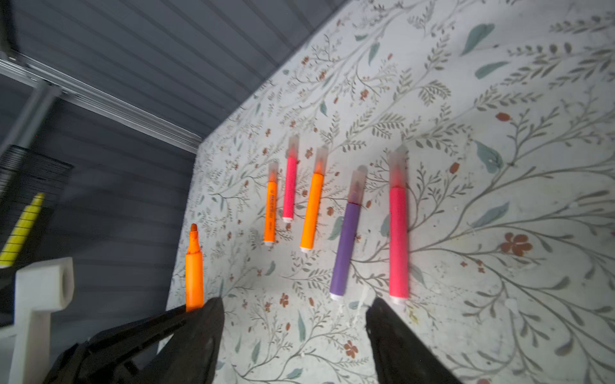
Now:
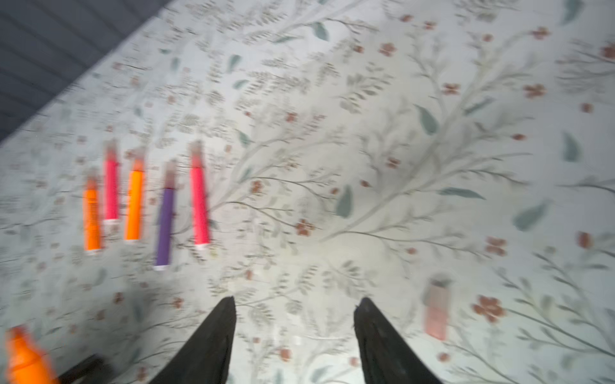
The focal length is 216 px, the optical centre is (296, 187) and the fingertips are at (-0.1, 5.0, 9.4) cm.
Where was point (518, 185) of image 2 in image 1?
out of view
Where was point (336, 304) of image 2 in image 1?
out of view
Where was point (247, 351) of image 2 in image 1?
out of view
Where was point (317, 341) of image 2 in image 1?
out of view
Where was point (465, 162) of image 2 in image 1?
out of view
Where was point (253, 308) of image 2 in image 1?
out of view
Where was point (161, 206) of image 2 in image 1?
[339, 219]
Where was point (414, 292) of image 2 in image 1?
out of view
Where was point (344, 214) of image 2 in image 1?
out of view
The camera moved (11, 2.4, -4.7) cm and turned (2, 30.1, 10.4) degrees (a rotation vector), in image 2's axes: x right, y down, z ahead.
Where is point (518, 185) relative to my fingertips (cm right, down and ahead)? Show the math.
Match in image 1: out of view, so can't triangulate
Depth by eye ≈ 17.8 cm
Right of the camera = (x - centre x) × depth / focal length = (518 - 296) × 17.8 / 216 = 18.3 cm
Down from the camera = (y - centre y) × depth / focal length = (185 - 187) × 17.8 / 216 = -0.2 cm
Offset = (right, down, depth) - fingertips = (18.3, -0.2, 17.8) - (-0.1, 5.0, 9.4) = (18.4, -5.2, 8.4) cm
Would the fingertips close on that exact spot? no
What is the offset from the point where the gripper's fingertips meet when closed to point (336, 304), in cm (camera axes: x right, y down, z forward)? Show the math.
Match in image 1: out of view, so can't triangulate
Depth by eye ≈ 20.5 cm
Right of the camera ≈ 3.8 cm
Down from the camera ≈ 10.4 cm
Offset = (right, down, depth) - fingertips = (3.8, 10.4, 20.5) - (-0.1, 5.0, 9.4) = (3.9, 5.4, 11.1) cm
Would the fingertips close on that exact spot? no
